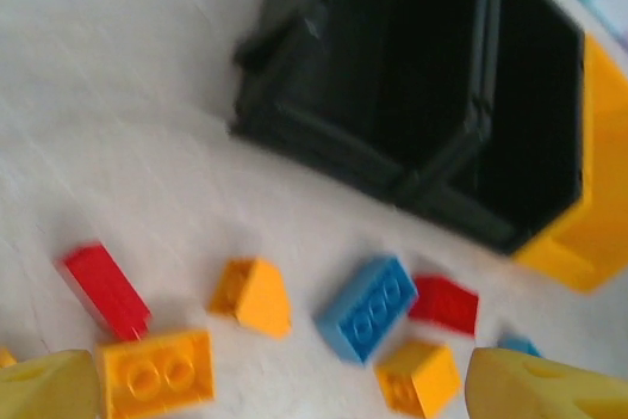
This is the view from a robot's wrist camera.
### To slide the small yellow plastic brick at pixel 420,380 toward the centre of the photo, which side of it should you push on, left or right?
Right.

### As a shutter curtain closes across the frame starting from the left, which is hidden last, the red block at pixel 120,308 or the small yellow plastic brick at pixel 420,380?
The small yellow plastic brick.

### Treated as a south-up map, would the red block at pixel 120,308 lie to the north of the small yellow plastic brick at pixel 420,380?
No.

